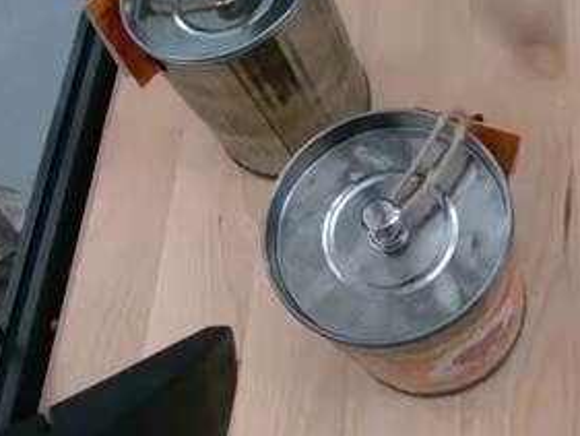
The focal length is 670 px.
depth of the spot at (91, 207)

35.5 cm.

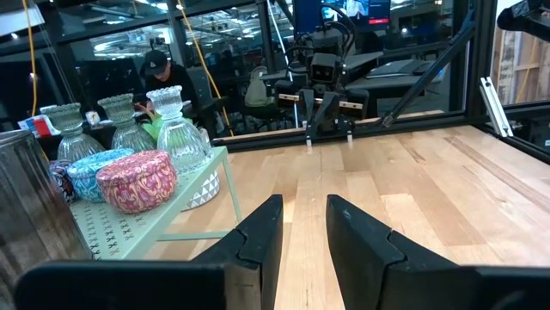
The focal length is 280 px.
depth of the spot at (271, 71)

141.2 cm.

